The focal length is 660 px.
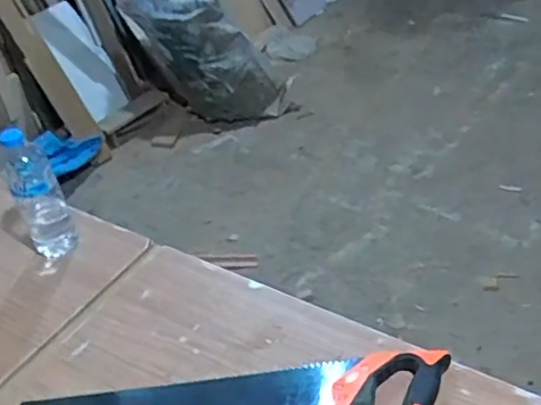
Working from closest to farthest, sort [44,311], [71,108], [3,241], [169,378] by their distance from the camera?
[169,378]
[44,311]
[3,241]
[71,108]

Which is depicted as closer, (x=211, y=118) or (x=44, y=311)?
(x=44, y=311)

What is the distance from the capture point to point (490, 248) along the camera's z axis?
80.72 inches

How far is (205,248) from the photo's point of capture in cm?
223.1

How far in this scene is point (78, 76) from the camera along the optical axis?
280.9 centimetres

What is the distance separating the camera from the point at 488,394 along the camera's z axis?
0.77 m

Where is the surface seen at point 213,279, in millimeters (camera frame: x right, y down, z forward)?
(-82, 113, 972)

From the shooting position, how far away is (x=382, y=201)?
7.334ft

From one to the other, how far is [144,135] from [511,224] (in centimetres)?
147.3

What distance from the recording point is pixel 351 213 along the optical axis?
2213mm

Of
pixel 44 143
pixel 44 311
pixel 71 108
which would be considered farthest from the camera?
pixel 71 108

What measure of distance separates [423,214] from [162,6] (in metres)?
1.28

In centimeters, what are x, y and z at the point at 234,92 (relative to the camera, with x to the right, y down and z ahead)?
(-14.4, -44.3, 268.8)

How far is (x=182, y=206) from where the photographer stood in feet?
7.83

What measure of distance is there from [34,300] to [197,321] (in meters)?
0.26

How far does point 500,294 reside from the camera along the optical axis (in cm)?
187.0

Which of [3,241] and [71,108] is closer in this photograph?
[3,241]

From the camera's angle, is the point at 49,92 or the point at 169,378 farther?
the point at 49,92

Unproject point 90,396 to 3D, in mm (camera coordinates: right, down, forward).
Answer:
(-225, 245, 845)

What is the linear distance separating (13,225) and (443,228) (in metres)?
1.41

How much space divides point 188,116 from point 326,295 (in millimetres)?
1183

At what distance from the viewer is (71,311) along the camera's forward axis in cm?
98.1

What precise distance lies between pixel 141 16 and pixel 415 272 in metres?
1.47
